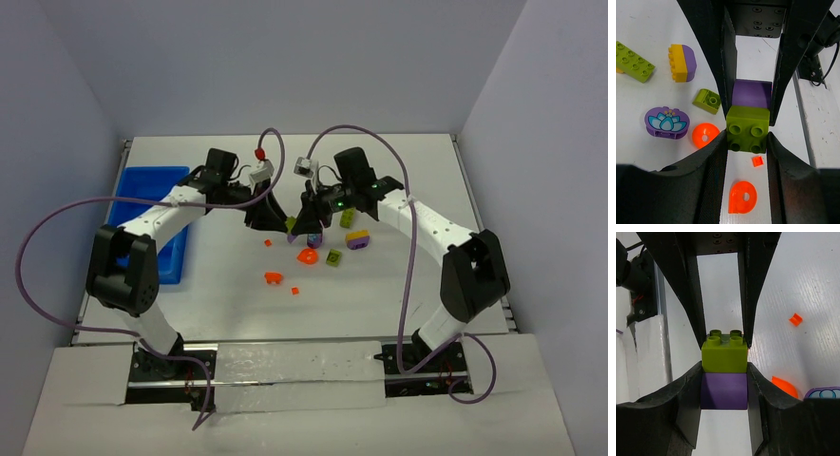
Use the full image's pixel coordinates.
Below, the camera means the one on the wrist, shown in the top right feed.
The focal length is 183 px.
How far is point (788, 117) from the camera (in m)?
0.418
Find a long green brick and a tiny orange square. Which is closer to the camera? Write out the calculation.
Long green brick: pixel (629, 59), depth: about 28.9 cm
Tiny orange square: pixel (757, 162), depth: about 33.3 cm
Depths: 28.9 < 33.3
Closer: long green brick
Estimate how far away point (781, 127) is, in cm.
39.7
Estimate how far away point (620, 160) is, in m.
0.254
